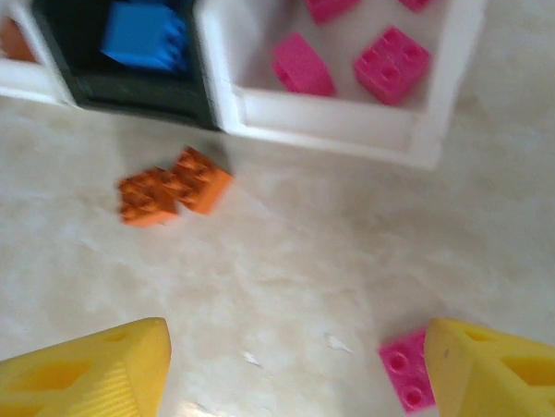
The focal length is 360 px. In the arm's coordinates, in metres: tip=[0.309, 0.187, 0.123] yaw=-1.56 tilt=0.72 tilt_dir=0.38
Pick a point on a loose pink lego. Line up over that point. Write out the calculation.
Loose pink lego: pixel (404, 372)
Spot straight below the gripper: (359, 304)
Error right in the picture: about 0.023 m
Error up in the picture: about -0.028 m
Picture right, in the arm's axes = (cos(yaw), sin(yaw)) = (cos(-1.56), sin(-1.56)) = (0.011, -1.000)
Picture up, in the arm's axes = (-sin(yaw), cos(yaw)) = (1.000, 0.011)
Move = error right * picture right + error up * picture up = 0.023 * (0.011, -1.000) + (-0.028) * (1.000, 0.011) = (-0.028, -0.023) m
New position = tip + move = (0.309, 0.187) + (-0.028, -0.023) = (0.281, 0.164) m
Length of the move = sqrt((-0.028)^2 + (-0.023)^2) = 0.036 m
Lined up to begin with (within 0.02 m)? 0.036 >= 0.02, so no
